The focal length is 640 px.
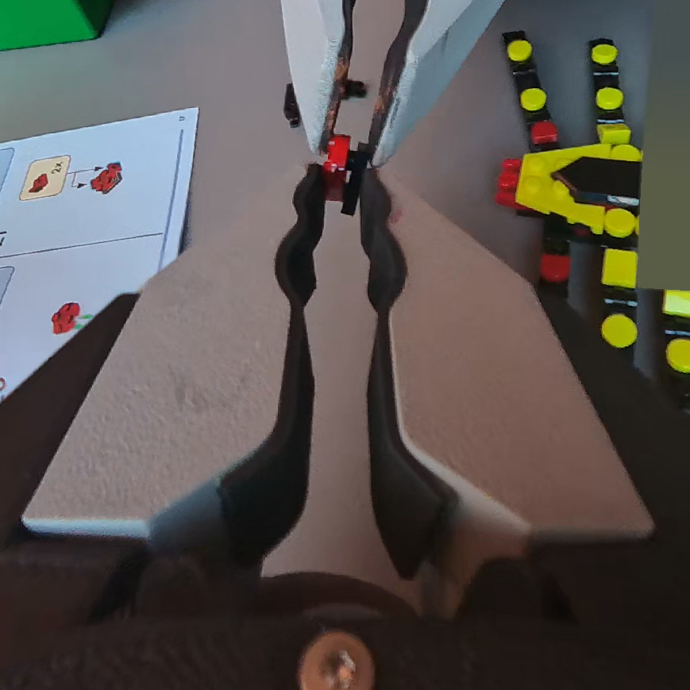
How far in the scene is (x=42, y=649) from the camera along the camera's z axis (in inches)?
2.24

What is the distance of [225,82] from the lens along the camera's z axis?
0.821 ft

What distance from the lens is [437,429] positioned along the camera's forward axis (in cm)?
7.7

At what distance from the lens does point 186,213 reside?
226 millimetres
